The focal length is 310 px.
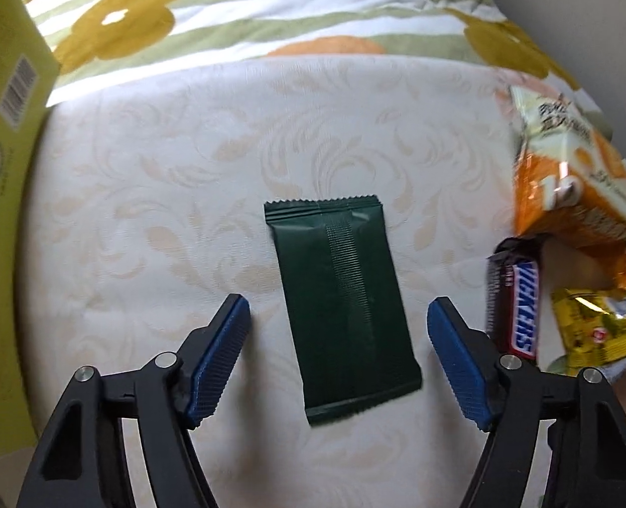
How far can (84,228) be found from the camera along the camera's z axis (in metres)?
0.13

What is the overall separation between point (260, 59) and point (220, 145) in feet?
0.22

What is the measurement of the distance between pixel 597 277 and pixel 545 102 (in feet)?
0.45

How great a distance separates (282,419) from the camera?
4.95 inches

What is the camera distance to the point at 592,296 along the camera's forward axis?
0.13m

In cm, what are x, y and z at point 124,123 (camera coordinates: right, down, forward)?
(-11.3, -7.2, 14.3)

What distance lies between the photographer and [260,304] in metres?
0.14

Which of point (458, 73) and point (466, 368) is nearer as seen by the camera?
point (466, 368)

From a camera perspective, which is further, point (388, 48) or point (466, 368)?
point (388, 48)

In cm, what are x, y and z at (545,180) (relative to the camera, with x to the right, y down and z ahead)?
(11.8, -3.5, 12.0)

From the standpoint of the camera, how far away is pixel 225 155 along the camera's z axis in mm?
146

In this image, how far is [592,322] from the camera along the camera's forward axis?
128mm

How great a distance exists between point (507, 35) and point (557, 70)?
0.386ft

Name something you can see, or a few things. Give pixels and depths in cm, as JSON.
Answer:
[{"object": "flat dark green packet", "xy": [345, 305], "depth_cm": 13.9}, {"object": "cream cloth", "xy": [151, 176], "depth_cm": 14.0}]

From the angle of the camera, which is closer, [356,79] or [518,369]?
[518,369]

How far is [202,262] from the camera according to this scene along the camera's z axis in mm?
136

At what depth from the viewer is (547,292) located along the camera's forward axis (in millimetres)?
151

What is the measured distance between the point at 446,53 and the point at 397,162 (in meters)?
0.34
